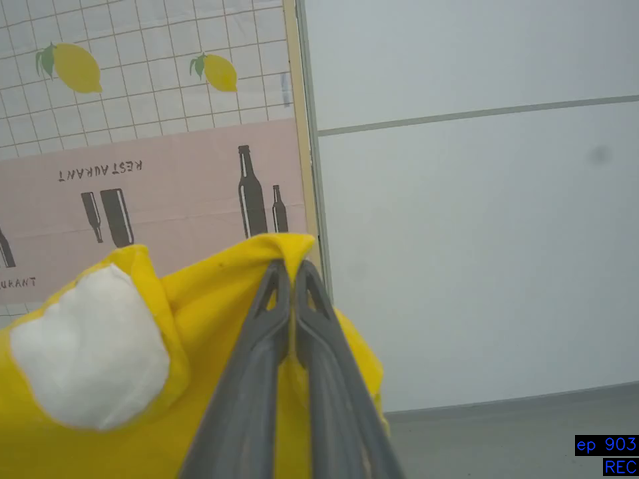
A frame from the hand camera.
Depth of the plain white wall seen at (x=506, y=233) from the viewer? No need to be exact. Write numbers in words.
eight hundred sixty-five millimetres
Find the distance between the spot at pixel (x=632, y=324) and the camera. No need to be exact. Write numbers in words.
nine hundred sixty-seven millimetres
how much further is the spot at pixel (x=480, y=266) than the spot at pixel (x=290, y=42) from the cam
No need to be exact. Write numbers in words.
three hundred twelve millimetres
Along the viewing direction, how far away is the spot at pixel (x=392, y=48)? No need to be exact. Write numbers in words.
seven hundred eighteen millimetres
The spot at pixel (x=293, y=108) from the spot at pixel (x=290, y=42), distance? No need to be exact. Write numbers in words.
one hundred twelve millimetres
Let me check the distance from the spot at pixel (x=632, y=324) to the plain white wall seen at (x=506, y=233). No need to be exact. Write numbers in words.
four hundred seventy-nine millimetres
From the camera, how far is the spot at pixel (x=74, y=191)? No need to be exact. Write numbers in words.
five hundred ninety-one millimetres
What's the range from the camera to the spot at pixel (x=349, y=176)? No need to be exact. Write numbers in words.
seven hundred ninety-two millimetres
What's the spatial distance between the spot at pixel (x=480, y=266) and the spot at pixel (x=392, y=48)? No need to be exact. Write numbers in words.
five hundred sixty-five millimetres
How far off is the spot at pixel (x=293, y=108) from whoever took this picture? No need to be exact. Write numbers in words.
five hundred ninety-seven millimetres
